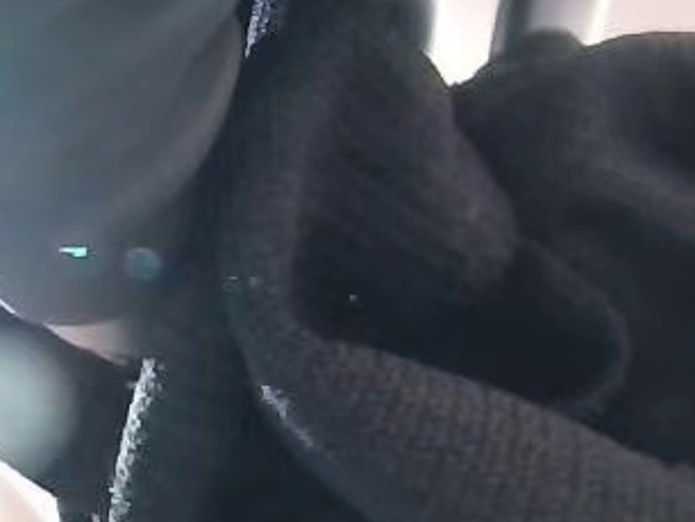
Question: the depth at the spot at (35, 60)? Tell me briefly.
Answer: Approximately 2 in.

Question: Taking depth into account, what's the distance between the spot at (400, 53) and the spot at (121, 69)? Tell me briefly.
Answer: Estimated: 1 in.

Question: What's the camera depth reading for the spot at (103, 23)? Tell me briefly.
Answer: Around 2 in.

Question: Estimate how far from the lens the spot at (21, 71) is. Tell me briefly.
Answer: 2 in, roughly.

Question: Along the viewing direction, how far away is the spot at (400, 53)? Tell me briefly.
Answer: Roughly 3 in.

